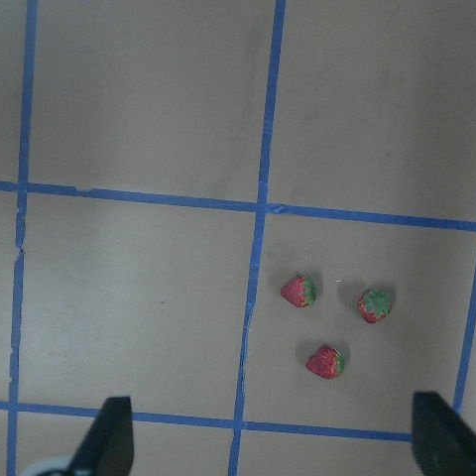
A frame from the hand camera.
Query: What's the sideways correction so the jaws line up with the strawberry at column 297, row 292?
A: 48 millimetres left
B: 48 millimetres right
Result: B
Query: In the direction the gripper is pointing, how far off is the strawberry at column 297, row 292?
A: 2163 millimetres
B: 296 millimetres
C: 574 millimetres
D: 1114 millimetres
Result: B
